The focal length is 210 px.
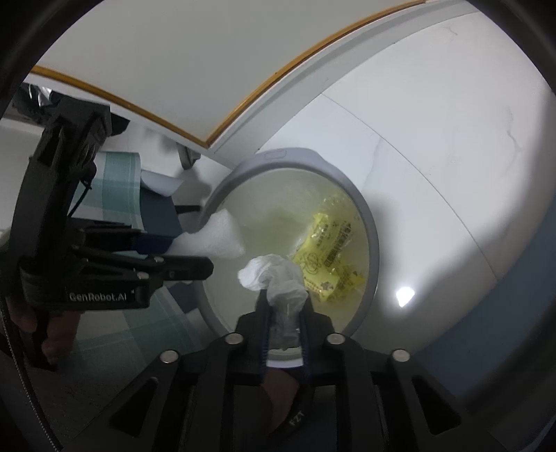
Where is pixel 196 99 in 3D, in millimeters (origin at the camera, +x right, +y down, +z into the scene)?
(-155, -252, 297)

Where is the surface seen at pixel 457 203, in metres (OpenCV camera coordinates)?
(0.297, -0.065, 0.275)

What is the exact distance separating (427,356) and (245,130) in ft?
1.787

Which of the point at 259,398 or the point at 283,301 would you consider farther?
the point at 259,398

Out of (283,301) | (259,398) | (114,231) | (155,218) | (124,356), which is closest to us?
(283,301)

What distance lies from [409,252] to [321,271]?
0.153 meters

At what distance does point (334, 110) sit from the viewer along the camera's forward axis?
399mm

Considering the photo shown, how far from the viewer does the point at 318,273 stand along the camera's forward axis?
316 mm

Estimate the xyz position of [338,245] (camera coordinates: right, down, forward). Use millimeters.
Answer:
(82, 6, 312)

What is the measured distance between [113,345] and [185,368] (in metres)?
0.182

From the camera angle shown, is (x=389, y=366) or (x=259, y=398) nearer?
(x=389, y=366)

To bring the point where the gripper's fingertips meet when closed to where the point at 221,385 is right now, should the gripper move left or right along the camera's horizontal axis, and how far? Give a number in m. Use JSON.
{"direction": "left", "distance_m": 0.020}

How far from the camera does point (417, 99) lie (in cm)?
31.3

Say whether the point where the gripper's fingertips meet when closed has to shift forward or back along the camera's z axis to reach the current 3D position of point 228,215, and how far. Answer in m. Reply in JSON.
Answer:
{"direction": "forward", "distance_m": 0.070}

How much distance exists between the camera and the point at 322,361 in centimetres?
6.9

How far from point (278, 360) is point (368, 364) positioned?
0.416ft

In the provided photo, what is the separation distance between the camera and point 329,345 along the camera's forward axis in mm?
72

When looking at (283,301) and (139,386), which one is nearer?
(139,386)

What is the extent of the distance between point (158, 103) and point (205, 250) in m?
0.288

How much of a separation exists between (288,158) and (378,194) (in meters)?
0.232

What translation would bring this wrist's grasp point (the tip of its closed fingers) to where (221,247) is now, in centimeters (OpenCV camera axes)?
(-5.7, -3.1, 5.9)

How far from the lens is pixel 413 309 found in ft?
0.965

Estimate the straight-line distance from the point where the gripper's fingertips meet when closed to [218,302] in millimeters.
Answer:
128

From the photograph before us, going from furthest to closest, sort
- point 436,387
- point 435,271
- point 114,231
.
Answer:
point 435,271 → point 114,231 → point 436,387

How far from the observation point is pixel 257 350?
2.87 inches

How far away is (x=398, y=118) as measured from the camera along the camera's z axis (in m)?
0.333

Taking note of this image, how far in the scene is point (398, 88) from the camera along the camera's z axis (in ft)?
1.090
